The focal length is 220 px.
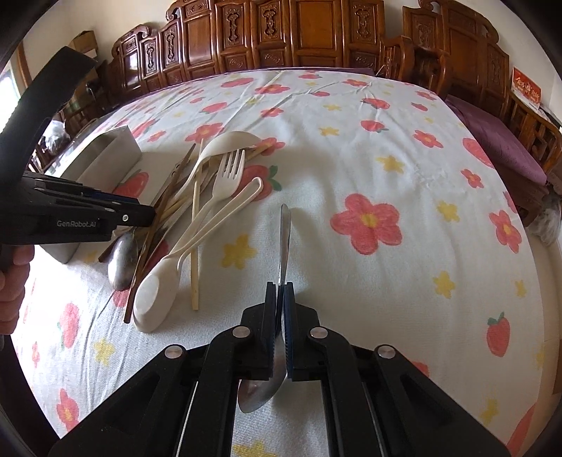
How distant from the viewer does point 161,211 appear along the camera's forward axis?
17.5cm

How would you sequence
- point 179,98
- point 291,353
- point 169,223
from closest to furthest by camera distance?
1. point 291,353
2. point 169,223
3. point 179,98

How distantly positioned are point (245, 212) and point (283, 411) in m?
0.144

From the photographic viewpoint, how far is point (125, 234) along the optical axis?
15.7 cm

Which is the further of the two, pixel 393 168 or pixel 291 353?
pixel 393 168

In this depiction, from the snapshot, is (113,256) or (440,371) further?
(113,256)

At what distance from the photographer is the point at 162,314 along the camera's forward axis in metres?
0.123

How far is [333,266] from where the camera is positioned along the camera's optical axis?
0.451 ft

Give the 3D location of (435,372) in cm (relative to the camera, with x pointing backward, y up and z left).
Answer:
(-8.7, -8.3, -9.5)

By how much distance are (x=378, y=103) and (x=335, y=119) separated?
0.117m

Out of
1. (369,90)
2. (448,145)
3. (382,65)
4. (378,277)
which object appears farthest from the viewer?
(382,65)

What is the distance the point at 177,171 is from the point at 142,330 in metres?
0.161

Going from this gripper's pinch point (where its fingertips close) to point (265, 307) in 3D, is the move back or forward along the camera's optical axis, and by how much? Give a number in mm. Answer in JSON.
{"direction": "back", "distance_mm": 30}

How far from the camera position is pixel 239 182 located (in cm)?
18.2

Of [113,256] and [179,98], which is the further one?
[179,98]

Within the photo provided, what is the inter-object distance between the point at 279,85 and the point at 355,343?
443mm

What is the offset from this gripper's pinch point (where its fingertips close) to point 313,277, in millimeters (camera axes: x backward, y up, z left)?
(-5, 11, -20)

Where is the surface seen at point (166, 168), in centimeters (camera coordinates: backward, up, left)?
(-22.7, 8.3, 13.7)

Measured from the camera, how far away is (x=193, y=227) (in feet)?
0.505

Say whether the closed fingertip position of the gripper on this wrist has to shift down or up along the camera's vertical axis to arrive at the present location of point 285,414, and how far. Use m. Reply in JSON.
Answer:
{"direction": "down", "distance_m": 0.061}

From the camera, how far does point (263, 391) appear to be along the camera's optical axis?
80 millimetres

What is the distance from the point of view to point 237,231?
0.161 metres

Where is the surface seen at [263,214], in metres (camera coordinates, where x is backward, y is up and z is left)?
(-0.168, 0.018, 0.013)

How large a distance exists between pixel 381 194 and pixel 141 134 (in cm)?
41.4

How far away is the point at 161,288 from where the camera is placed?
122mm

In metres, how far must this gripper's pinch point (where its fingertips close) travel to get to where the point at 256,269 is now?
0.025

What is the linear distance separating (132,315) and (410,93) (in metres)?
0.578
